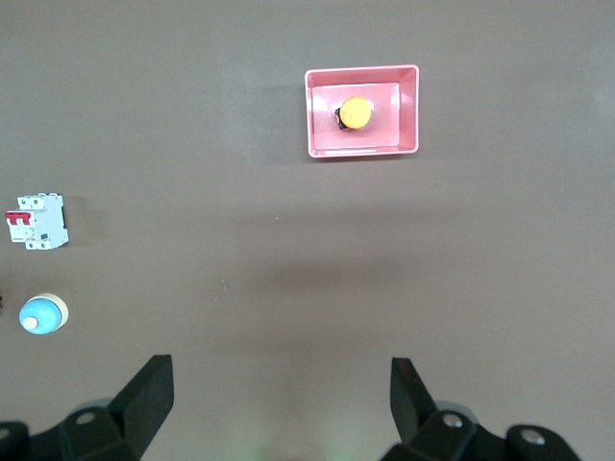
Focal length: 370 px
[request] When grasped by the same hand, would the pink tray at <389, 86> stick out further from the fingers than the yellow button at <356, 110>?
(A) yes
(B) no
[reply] A
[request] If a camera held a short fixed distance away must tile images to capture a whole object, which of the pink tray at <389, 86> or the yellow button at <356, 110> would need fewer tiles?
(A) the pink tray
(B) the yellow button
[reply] B
